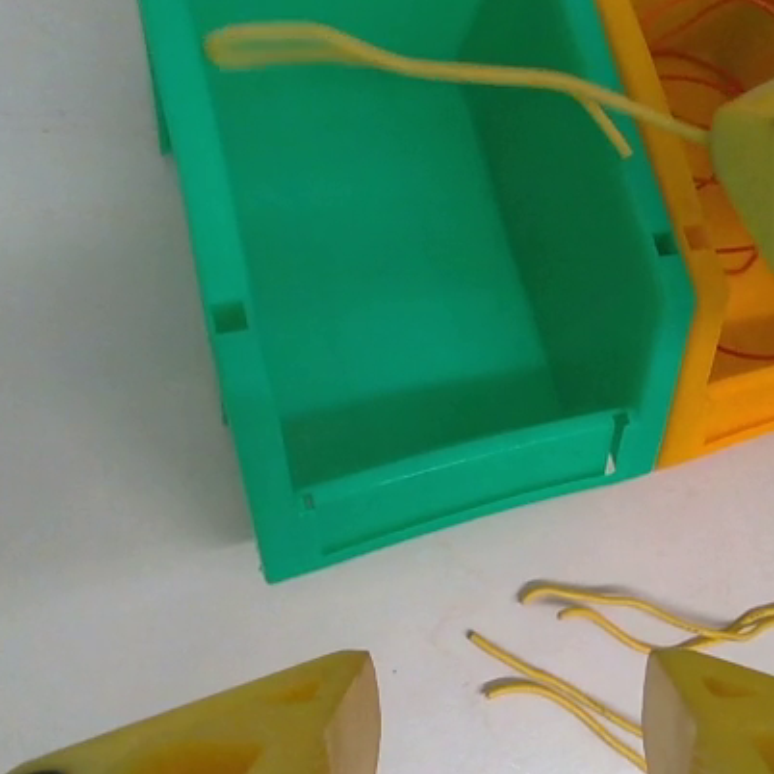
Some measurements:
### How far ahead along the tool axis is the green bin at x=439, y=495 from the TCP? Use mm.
Looks like 104mm.

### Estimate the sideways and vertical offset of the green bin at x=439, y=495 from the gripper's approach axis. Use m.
The gripper should go 0.02m to the left and 0.04m down.

